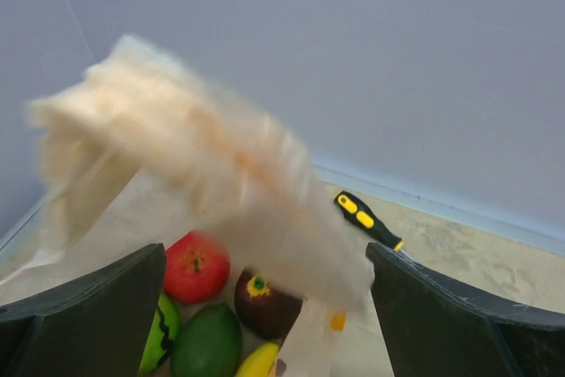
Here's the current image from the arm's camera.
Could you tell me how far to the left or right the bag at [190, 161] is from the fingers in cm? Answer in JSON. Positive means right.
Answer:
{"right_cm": -2.5}
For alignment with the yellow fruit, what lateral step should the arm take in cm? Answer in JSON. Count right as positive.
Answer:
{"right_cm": -0.7}
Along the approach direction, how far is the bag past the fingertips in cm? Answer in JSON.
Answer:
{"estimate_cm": 0.6}
